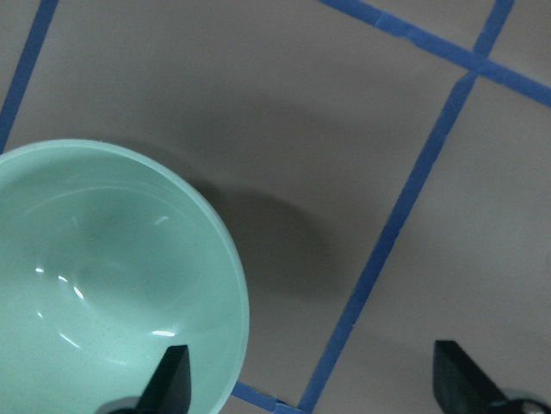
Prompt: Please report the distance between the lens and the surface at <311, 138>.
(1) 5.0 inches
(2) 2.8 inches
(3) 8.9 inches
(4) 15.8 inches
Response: 3

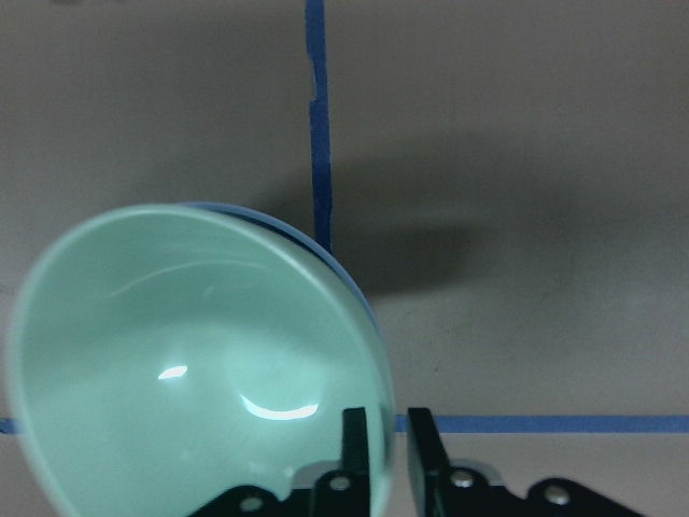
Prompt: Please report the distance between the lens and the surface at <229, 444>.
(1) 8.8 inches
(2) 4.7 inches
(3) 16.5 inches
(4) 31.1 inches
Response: 1

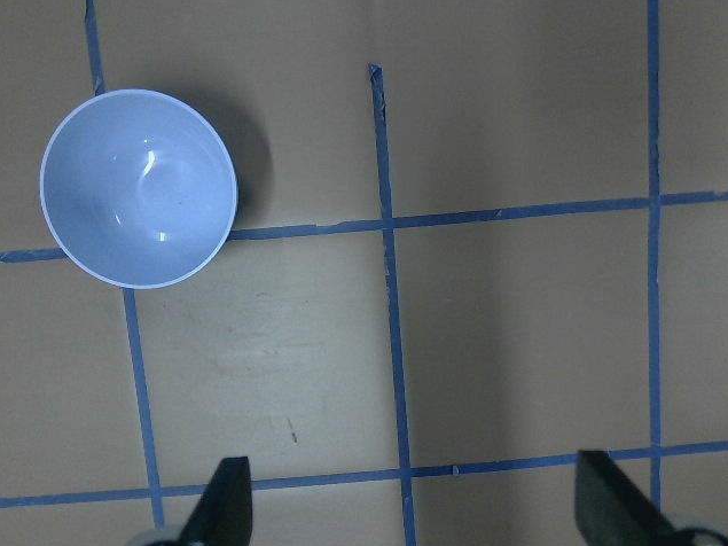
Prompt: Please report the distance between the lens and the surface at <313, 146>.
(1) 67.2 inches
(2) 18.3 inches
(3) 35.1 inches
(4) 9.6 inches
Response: 2

